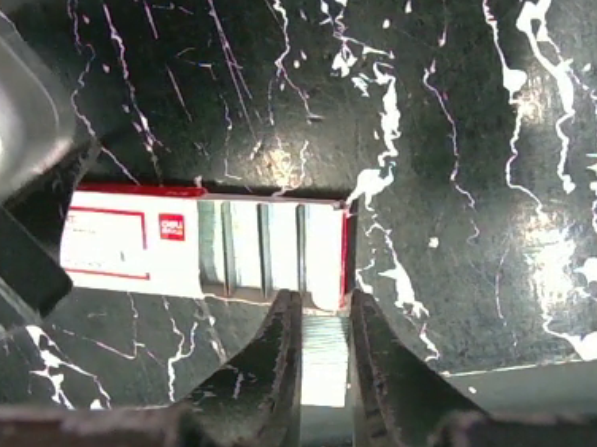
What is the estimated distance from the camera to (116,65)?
22.2 cm

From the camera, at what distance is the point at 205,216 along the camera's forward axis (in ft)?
0.732

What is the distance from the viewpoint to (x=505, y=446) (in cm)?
3.2

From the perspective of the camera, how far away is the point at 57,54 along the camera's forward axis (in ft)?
0.743

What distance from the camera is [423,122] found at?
0.201 metres

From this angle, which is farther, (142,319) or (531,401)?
(142,319)

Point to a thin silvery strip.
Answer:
[324,360]

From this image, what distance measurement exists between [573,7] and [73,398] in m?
0.252

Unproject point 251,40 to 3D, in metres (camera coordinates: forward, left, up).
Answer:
(0.207, 0.015, 0.060)

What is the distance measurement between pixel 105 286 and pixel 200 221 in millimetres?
49

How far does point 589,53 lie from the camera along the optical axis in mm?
181

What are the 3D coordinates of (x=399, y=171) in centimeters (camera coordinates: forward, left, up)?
(20.8, -3.4, 1.7)

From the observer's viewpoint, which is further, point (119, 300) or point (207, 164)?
point (119, 300)

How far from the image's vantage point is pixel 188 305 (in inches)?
9.77

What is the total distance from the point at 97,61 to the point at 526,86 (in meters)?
0.146

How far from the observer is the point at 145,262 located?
23.2 cm

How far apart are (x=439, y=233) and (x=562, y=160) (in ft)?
0.153

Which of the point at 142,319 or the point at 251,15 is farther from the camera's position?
the point at 142,319
